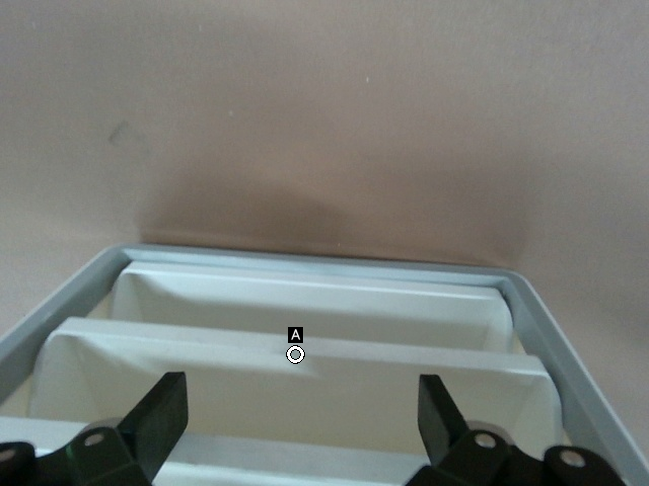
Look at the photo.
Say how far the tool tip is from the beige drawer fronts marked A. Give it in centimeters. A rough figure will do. Around 3 cm
